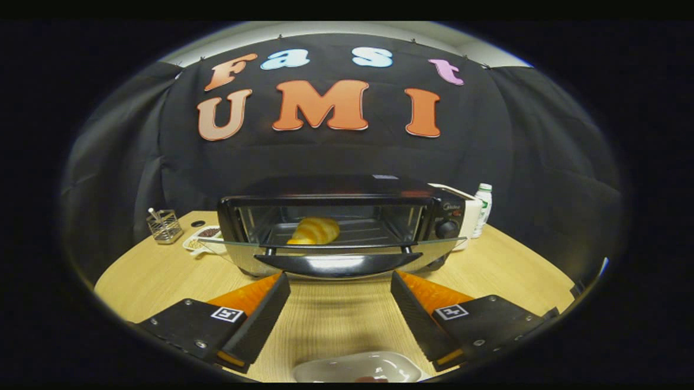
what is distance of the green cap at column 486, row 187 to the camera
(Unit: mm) 424 mm
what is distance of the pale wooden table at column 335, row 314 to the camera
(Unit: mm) 217 mm
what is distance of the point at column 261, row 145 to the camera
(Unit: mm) 755 mm
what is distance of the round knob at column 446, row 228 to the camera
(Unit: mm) 239 mm
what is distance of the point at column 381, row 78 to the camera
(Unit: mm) 691 mm
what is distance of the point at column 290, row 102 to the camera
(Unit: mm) 705 mm
